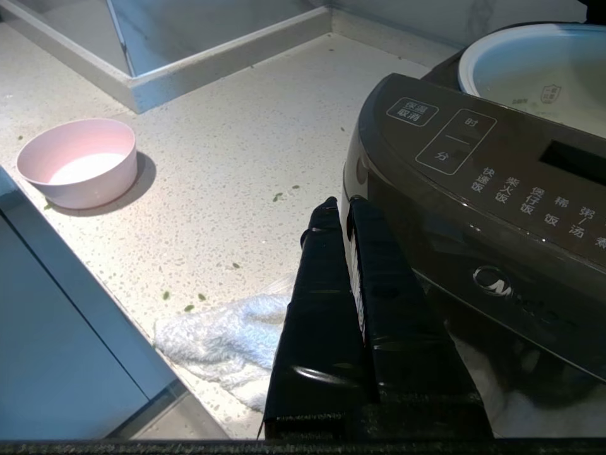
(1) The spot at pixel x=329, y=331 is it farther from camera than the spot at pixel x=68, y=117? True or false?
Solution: false
